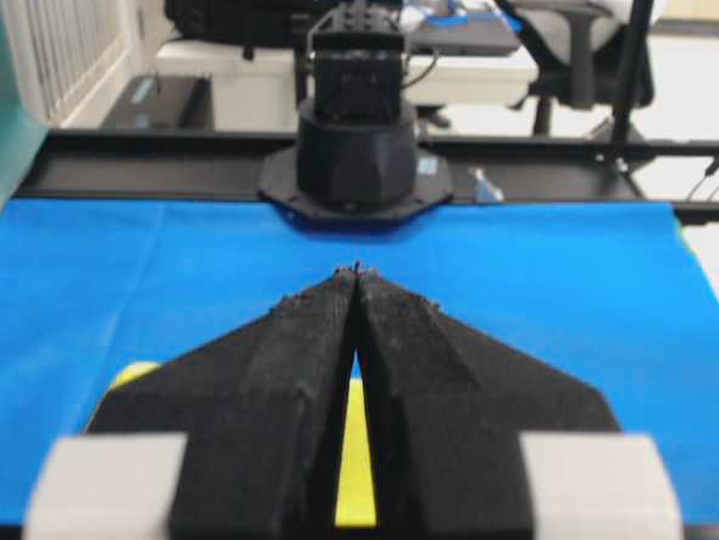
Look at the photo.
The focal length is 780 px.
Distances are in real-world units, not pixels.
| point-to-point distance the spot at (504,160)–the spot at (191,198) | 37 centimetres |
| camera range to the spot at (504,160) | 93 centimetres |
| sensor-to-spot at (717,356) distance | 61 centimetres |
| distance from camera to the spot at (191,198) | 82 centimetres |
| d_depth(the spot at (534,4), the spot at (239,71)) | 30 centimetres |
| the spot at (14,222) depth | 77 centimetres |
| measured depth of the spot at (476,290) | 68 centimetres |
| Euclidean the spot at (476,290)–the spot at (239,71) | 96 centimetres |
